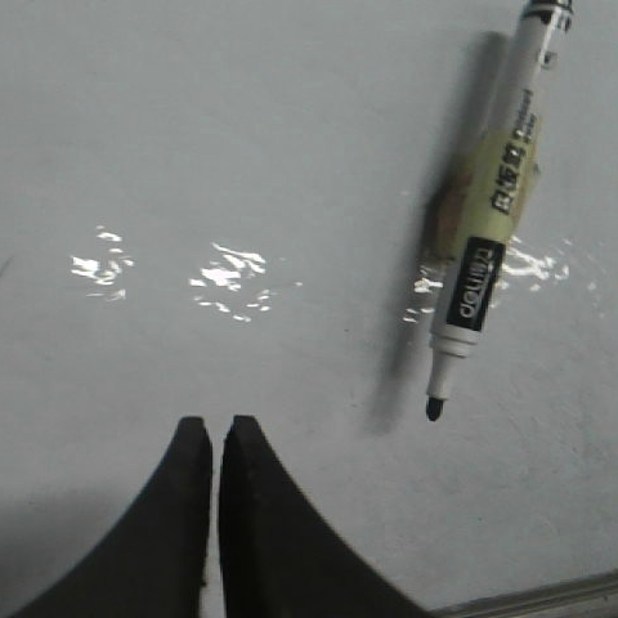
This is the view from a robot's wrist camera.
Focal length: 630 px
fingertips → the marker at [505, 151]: 14.3 cm
